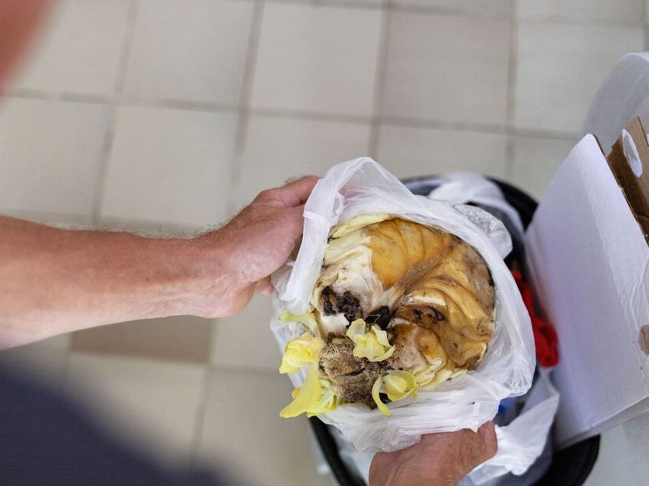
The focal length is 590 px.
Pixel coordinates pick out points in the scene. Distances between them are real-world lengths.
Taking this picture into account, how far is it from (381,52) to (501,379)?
2.42 feet

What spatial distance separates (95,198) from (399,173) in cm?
55

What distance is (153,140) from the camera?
108 cm

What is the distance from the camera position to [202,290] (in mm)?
597

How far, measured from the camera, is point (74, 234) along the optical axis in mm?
569

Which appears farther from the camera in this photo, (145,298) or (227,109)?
(227,109)

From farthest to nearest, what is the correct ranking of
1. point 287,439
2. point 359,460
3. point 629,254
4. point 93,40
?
point 93,40 > point 287,439 > point 359,460 > point 629,254

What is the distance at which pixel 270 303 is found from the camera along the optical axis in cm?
100

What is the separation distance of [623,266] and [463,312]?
0.46 feet

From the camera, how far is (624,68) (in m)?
0.58

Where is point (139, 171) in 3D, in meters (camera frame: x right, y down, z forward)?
(-0.34, -0.13, 1.07)

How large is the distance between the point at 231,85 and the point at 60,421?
3.16 ft

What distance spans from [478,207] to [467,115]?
454 millimetres

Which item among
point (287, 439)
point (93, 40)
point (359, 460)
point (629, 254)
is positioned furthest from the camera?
point (93, 40)

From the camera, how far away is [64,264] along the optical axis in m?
0.55

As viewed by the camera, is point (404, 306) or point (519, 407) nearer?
point (404, 306)

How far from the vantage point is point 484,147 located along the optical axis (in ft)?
3.52

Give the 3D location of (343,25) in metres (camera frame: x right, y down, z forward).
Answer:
(0.04, -0.42, 1.13)

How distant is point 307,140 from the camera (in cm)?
108

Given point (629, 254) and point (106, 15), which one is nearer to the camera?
point (629, 254)

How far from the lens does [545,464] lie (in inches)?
28.5

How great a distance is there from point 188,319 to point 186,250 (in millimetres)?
433

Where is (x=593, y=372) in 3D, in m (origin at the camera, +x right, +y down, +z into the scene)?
(0.27, 0.13, 0.62)
